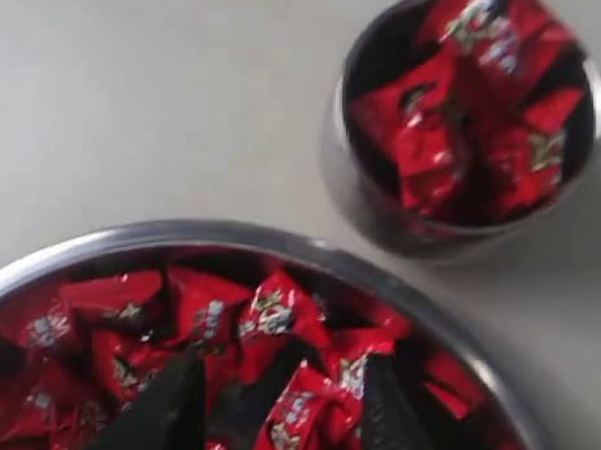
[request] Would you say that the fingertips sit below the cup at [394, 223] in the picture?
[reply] Yes.
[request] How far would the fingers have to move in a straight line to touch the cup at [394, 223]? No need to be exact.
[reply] Distance is 6 centimetres.
